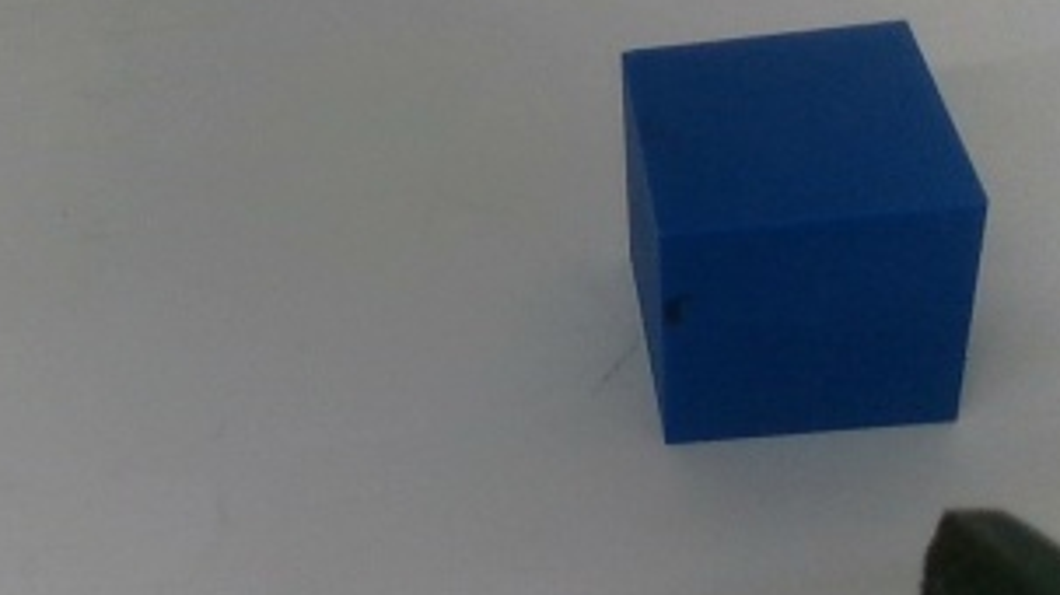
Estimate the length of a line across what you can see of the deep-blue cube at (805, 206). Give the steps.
Real size ≈ 6.8 cm
Endpoints: (792, 37), (824, 428)
Size in the image = √((824 - 792)² + (428 - 37)²) = 392 px
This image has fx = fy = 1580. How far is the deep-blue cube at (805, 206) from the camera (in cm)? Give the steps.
Distance from the camera = focal length · real size / size in the image = 1580 · 6.8 / 392 = 27.4 cm
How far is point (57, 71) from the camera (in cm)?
40.1
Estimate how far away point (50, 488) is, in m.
0.29
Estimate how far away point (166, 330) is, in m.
0.32
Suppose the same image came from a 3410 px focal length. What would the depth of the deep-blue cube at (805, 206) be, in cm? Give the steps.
Distance from the camera = focal length · real size / size in the image = 3410 · 6.8 / 392 = 59.2 cm
